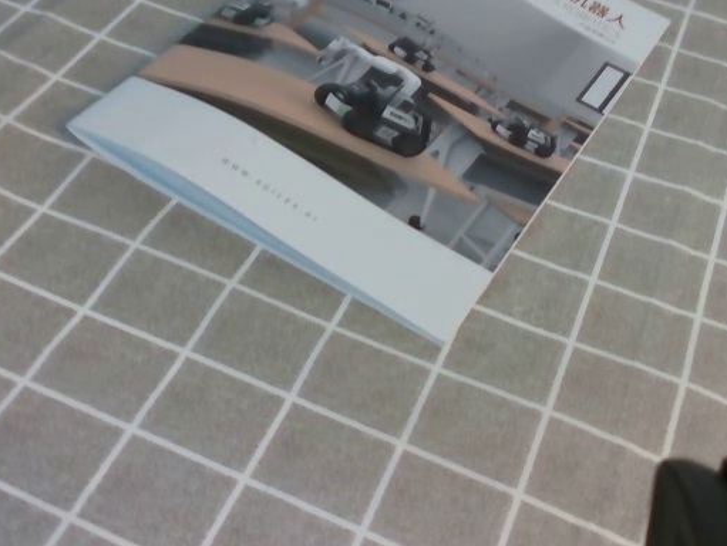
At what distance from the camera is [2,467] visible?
324 millimetres

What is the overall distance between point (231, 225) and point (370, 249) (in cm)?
6.6

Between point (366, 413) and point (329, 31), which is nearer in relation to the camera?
point (366, 413)

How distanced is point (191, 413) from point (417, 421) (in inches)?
3.60

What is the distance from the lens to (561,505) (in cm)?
33.4

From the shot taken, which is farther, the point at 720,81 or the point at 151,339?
the point at 720,81

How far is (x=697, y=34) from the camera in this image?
1.732 ft

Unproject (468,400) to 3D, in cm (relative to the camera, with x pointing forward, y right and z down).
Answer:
(35.8, 4.4, 5.3)

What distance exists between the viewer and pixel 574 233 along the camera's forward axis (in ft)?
1.374

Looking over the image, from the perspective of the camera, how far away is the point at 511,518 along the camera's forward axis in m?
0.329

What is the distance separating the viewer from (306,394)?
0.352m

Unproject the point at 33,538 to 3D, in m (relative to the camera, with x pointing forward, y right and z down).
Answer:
(0.309, -0.119, 0.096)

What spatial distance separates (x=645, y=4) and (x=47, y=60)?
0.358m

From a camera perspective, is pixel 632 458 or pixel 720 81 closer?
pixel 632 458

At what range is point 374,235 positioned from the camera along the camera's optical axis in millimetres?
397

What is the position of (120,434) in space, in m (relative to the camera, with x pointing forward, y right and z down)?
(0.335, -0.095, 0.063)

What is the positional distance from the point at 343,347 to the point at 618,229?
155mm

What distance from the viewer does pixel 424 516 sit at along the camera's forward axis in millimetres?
326

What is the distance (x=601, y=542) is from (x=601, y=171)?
7.87 inches

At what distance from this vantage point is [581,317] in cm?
38.9

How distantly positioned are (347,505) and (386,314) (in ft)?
0.293
